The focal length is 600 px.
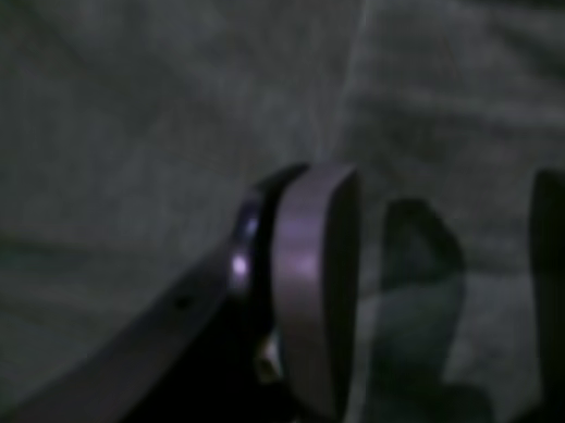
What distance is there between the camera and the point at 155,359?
0.07m

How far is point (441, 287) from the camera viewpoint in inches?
4.96

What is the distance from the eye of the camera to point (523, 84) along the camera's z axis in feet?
0.38

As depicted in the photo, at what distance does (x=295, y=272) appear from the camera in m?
0.09

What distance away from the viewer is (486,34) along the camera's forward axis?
4.58 inches

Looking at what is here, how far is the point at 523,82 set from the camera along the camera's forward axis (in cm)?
11.4

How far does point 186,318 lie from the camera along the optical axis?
81 mm

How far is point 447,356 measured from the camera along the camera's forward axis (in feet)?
0.41

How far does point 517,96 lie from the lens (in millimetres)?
115
